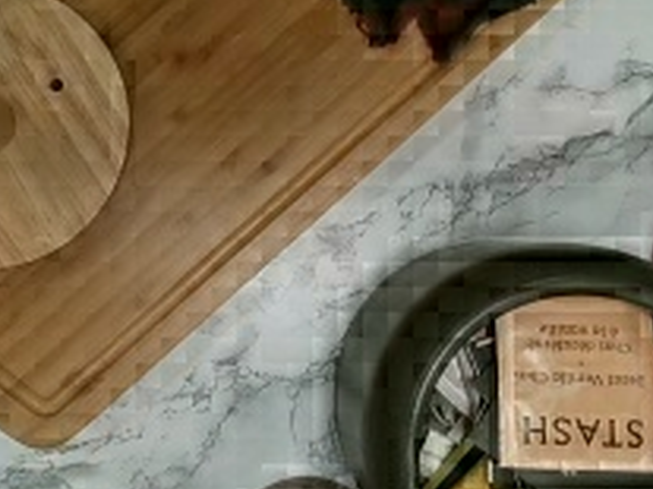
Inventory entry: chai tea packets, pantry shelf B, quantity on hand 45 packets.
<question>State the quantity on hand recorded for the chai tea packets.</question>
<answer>The recorded quantity on hand is 45 packets.</answer>
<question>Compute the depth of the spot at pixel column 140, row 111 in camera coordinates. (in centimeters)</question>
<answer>Close to 49.0 centimeters.</answer>
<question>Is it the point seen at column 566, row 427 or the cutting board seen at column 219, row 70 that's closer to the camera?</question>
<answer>That's the point seen at column 566, row 427.</answer>
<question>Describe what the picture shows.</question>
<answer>A grooved wooden board with a round wooden piece over it lies on a white and grey marble-patterned surface, near a dark round container holding a STASH packet and other items.</answer>
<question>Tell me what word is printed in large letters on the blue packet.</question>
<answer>The packet is actually orange-tan, not blue, and its large letters read STASH.</answer>
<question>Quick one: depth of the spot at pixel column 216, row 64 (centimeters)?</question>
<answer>49.4 centimeters.</answer>
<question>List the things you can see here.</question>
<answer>I can see a wooden board with a groove, a round wooden piece, a dark round container, a STASH packet with other packets, a dark reddish object at the top edge, and a marble-patterned surface.</answer>
